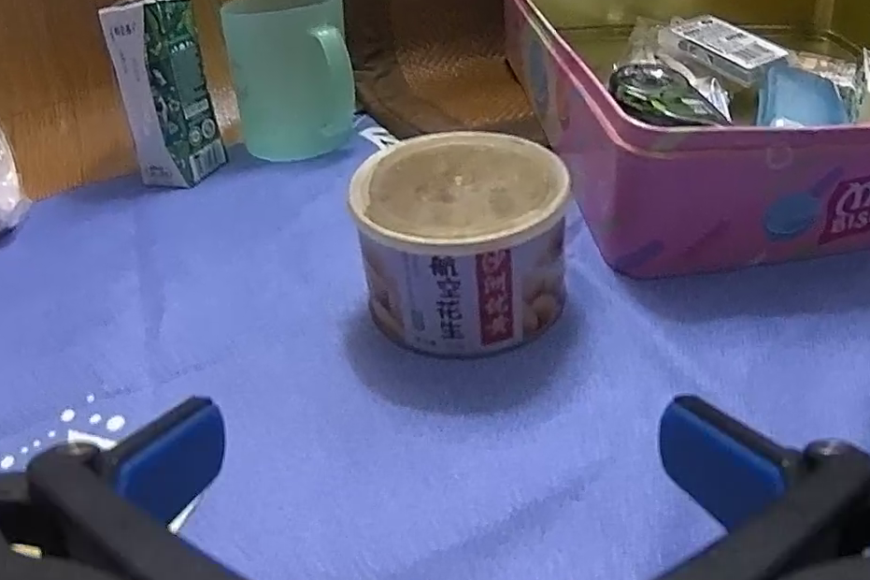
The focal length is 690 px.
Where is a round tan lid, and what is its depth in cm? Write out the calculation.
Pixel: (463, 187)
Edges: (350, 197), (568, 181)
Size in pixels = sqrt((568 - 350)**2 + (197 - 181)**2) = 219 px
Physical size ~ 8.2 cm
Distance = focal length * physical size / size in pixels = 690 * 8.2 / 219 = 25.8 cm
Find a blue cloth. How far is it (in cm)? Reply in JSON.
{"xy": [379, 466], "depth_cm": 21.4}
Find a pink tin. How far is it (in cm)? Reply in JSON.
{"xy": [691, 200], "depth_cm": 26.3}
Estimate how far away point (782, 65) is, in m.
0.412
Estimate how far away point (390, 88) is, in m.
0.486
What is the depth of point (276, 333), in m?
0.273
